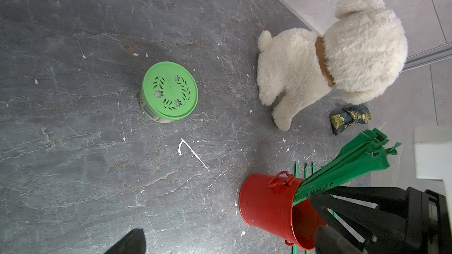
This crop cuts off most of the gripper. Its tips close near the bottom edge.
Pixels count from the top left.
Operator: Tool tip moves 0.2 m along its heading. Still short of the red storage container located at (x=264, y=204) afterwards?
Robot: no
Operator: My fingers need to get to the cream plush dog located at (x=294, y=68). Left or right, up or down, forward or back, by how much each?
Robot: right: 0.113 m, then up: 0.047 m, then forward: 0.274 m
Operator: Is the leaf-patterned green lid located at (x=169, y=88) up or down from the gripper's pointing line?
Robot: up
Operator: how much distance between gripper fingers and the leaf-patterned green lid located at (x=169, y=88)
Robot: 0.181 m
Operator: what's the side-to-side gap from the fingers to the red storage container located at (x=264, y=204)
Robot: right: 0.051 m
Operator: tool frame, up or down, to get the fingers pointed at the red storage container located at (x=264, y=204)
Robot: down
